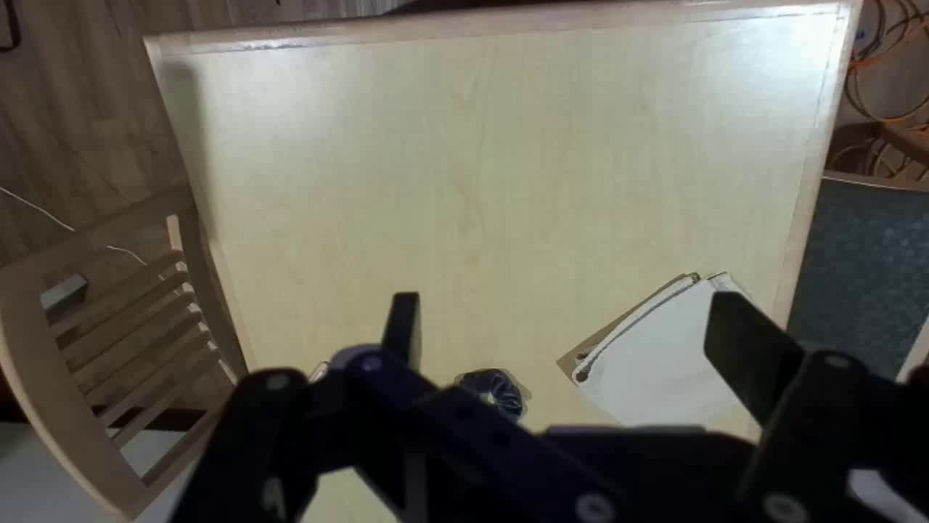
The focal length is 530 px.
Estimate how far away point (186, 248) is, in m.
0.975
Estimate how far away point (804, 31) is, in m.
0.508
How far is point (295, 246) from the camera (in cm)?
70.3
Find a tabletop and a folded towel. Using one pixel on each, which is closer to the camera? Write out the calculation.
Tabletop: at (471, 181), depth ≈ 62.4 cm
Folded towel: at (661, 362), depth ≈ 68.8 cm
Compare the depths: 62.4 < 68.8
Answer: tabletop
